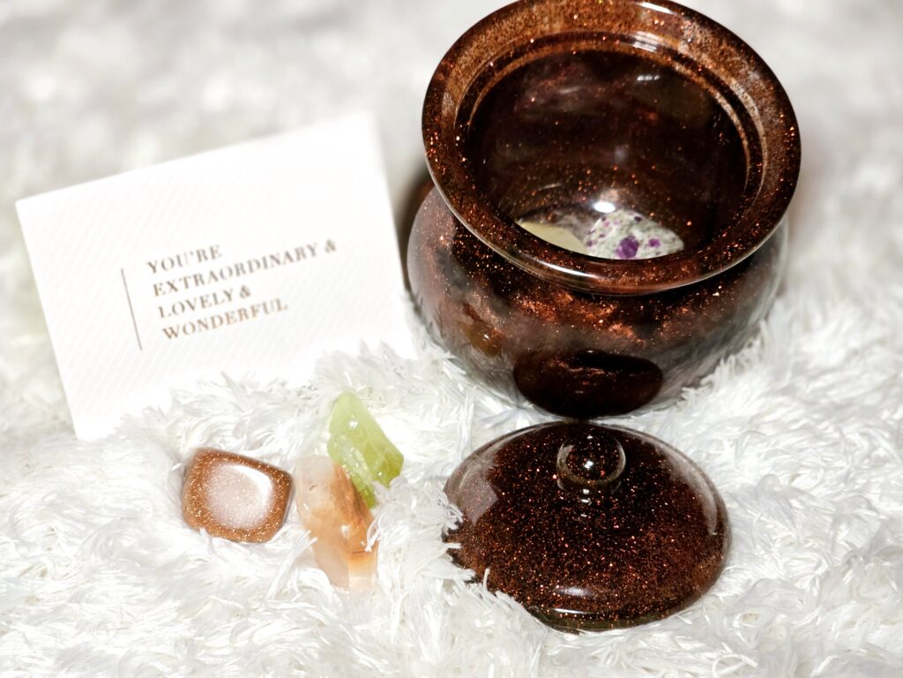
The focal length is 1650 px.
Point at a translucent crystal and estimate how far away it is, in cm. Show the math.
Pixel: (335, 522)
Endpoints: (310, 456), (360, 588)
Apparent size = sqrt((360 - 310)**2 + (588 - 456)**2) = 141 px
True size ~ 3.1 cm
Distance from the camera = focal length * true size / apparent size = 1650 * 3.1 / 141 = 36.3 cm
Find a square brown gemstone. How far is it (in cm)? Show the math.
Pixel: (235, 496)
Endpoints: (184, 482), (287, 510)
Apparent size = sqrt((287 - 184)**2 + (510 - 482)**2) = 107 px
True size ~ 2.4 cm
Distance from the camera = focal length * true size / apparent size = 1650 * 2.4 / 107 = 37.0 cm
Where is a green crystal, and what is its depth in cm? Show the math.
Pixel: (361, 447)
Endpoints: (339, 397), (376, 502)
Apparent size = sqrt((376 - 339)**2 + (502 - 397)**2) = 111 px
True size ~ 2.5 cm
Distance from the camera = focal length * true size / apparent size = 1650 * 2.5 / 111 = 37.2 cm
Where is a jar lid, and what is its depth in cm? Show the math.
Pixel: (589, 525)
Endpoints: (448, 495), (727, 547)
Apparent size = sqrt((727 - 448)**2 + (547 - 495)**2) = 284 px
True size ~ 6.1 cm
Distance from the camera = focal length * true size / apparent size = 1650 * 6.1 / 284 = 35.4 cm
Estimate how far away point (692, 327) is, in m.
0.36
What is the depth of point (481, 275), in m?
0.36
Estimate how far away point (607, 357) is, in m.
0.36
